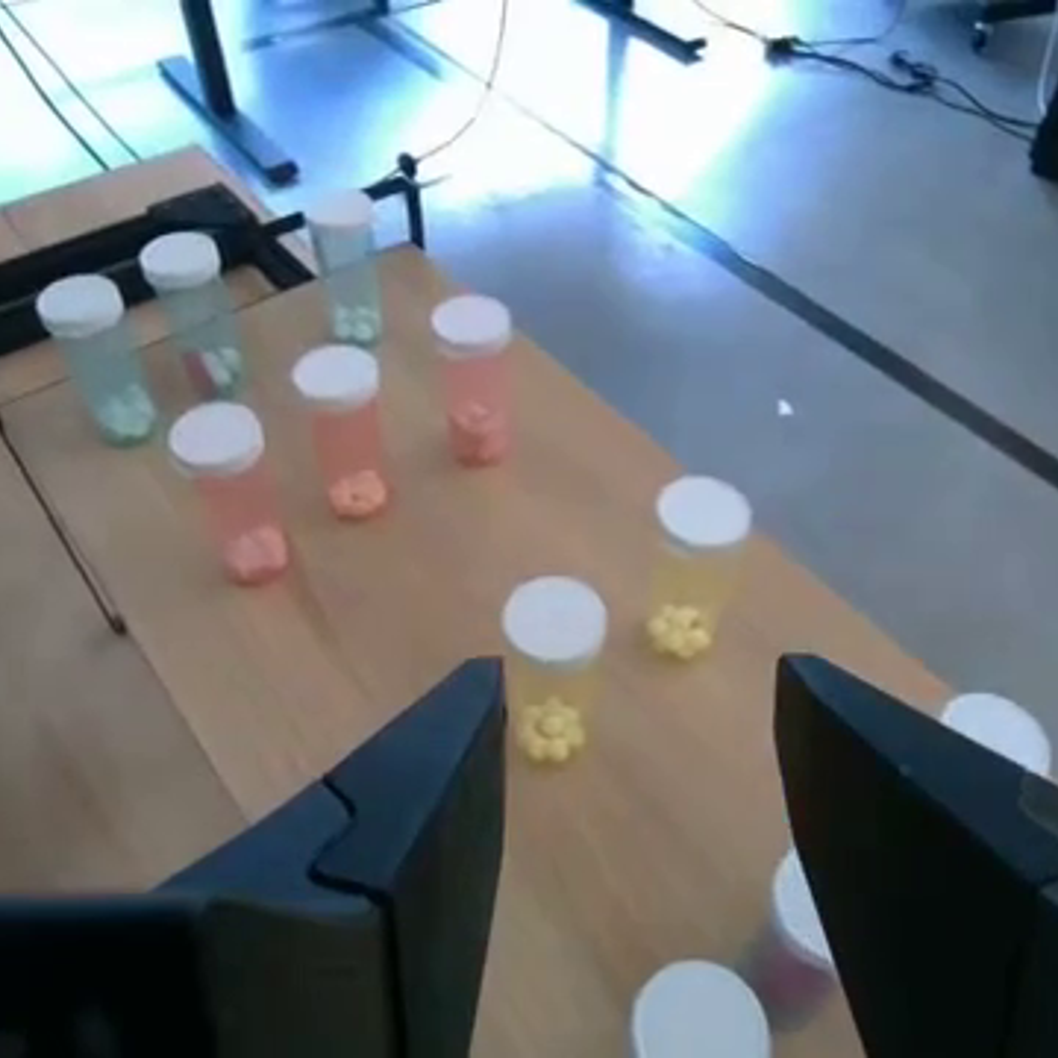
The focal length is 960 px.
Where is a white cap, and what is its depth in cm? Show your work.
Location: (700, 1018)
Edges: (633, 1009), (759, 1009)
Span in pixels = 759 − 633 = 126 px
Real span ≈ 2.4 cm
Depth = focal length × real span / span in pixels = 960 × 2.4 / 126 = 18.3 cm
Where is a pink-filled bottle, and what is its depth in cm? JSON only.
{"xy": [216, 439], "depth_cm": 28.2}
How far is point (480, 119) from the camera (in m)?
2.70
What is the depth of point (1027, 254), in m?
2.31
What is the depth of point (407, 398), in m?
0.39
